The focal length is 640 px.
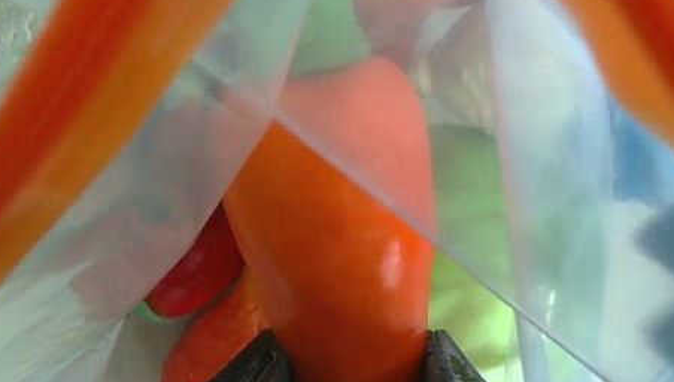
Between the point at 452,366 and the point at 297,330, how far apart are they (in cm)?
2.9

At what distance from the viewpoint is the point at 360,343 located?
0.114 meters

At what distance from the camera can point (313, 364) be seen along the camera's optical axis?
11.8cm

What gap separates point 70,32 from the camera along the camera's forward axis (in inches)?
6.35

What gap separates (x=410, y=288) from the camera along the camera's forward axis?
0.115 m

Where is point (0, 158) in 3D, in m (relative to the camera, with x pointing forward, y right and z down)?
(0.159, -0.079, -0.007)

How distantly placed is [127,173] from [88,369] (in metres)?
0.056

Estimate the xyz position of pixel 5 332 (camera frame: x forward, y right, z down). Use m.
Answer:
(0.166, -0.083, 0.036)

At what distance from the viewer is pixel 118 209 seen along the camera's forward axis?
174 millimetres

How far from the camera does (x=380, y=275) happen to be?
0.111 m

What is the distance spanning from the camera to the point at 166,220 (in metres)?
0.177

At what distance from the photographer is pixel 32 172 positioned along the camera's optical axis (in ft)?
0.530

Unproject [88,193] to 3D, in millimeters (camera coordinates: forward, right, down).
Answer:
(171, -63, 1)

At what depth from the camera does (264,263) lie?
4.45 inches
